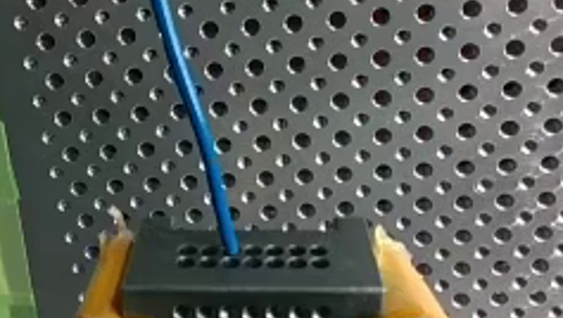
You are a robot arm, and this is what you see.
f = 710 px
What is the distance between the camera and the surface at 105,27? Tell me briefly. The camera sees the surface at 105,27 at a depth of 337 mm.
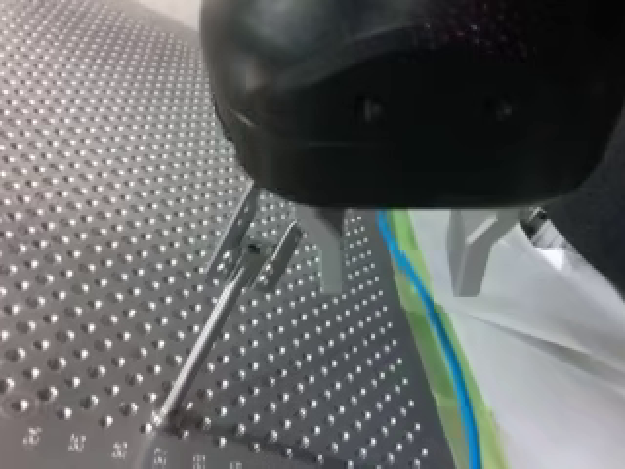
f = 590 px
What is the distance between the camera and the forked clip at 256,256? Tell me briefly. The camera sees the forked clip at 256,256 at a depth of 261 mm.
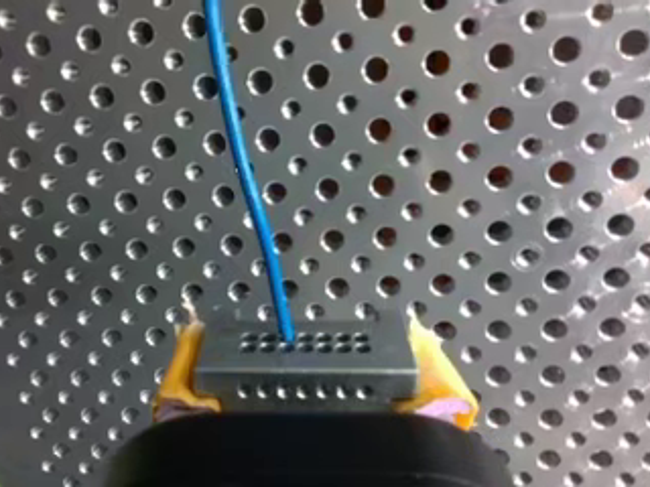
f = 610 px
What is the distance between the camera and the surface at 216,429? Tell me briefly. The camera sees the surface at 216,429 at a depth of 79 mm.
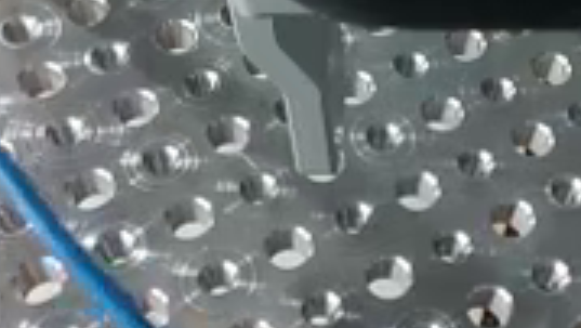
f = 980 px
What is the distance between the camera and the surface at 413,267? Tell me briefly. The camera sees the surface at 413,267 at a depth of 190 mm.
